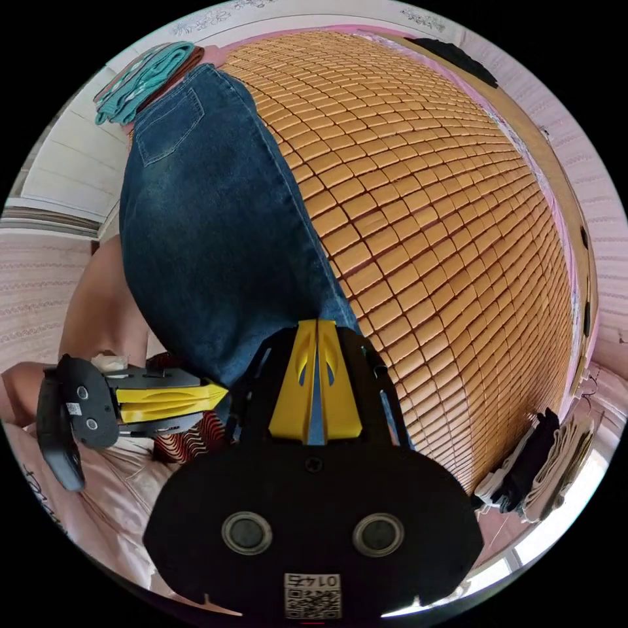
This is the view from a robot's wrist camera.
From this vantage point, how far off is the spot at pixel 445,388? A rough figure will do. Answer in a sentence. The camera is 0.19 m from the spot at pixel 445,388.
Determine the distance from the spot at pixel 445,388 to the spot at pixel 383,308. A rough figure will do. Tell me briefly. Just about 0.14 m.
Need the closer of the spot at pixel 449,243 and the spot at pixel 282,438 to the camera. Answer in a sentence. Pretty sure it's the spot at pixel 282,438.
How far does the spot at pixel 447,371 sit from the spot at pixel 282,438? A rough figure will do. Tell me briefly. About 0.23 m apart.
